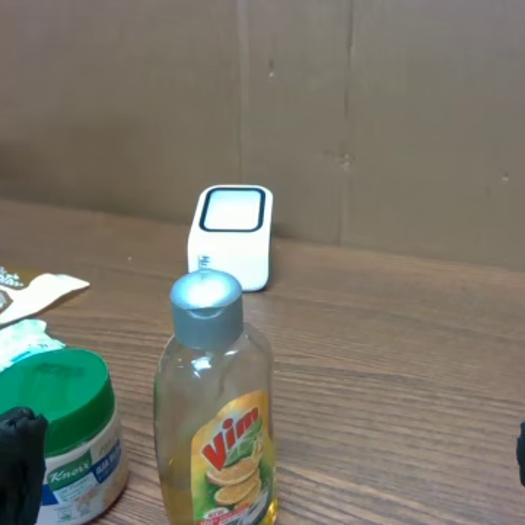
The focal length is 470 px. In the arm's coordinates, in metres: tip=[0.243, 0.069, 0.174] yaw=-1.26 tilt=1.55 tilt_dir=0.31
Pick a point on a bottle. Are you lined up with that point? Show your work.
Bottle: at (218, 425)
Going straight down, the gripper lands: below the picture
Offset right in the picture ≈ -0.033 m
Offset up in the picture ≈ 0.087 m
Picture right, in the arm's axes = (cos(yaw), sin(yaw)) = (cos(-1.26), sin(-1.26)) = (0.306, -0.952)
Picture up, in the arm's axes = (-sin(yaw), cos(yaw)) = (0.952, 0.306)
Move = offset right · picture right + offset up · picture up = -0.033 · (0.306, -0.952) + 0.087 · (0.952, 0.306) = (0.073, 0.058) m
Target = tip + move = (0.243, 0.069) + (0.073, 0.058) = (0.316, 0.127) m
Distance to move = √(0.073² + 0.058²) = 0.093 m
Lined up (within 0.02 m)? 0.093 ≥ 0.02, so no
